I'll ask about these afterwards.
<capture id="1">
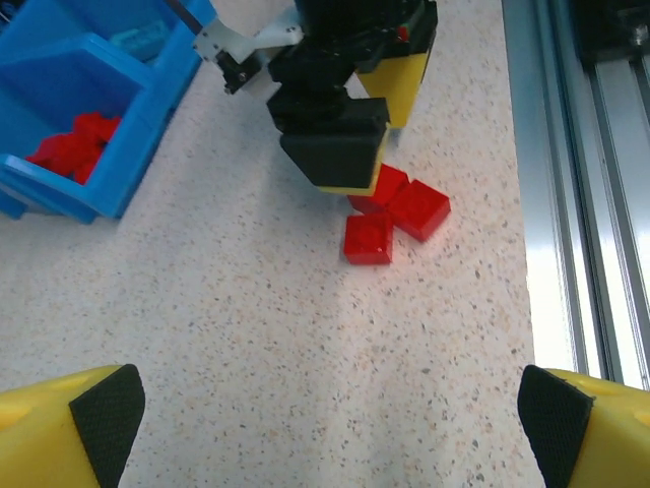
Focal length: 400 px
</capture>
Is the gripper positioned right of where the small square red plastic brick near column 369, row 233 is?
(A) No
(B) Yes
(A)
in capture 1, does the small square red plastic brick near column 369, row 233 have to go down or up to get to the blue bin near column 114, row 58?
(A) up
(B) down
(A)
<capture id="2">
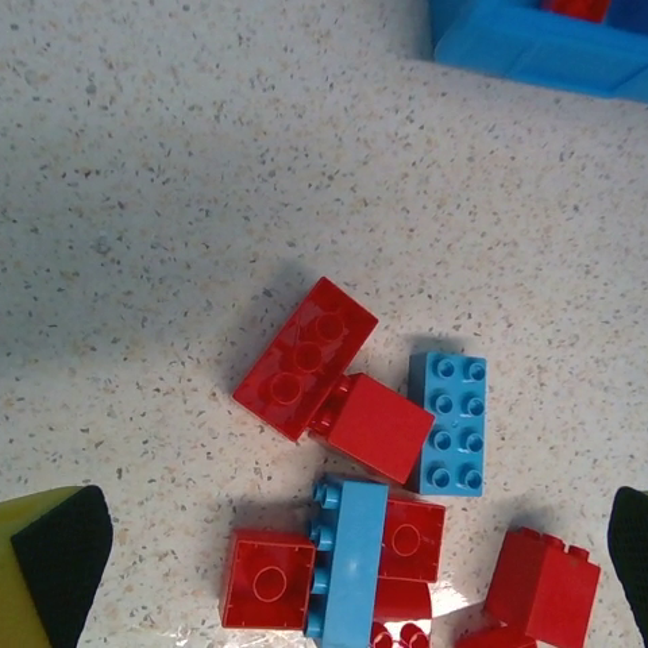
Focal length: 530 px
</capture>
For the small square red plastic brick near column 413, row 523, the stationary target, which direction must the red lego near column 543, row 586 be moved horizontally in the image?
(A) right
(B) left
(B)
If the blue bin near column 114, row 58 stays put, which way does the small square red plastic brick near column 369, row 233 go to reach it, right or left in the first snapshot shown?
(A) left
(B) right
(A)
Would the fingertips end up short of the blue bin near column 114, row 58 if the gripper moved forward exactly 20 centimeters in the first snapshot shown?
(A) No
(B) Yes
(B)
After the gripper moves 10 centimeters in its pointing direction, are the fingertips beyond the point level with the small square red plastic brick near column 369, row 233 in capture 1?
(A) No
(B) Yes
(A)
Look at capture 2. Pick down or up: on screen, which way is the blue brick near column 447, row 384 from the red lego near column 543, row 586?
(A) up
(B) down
(A)
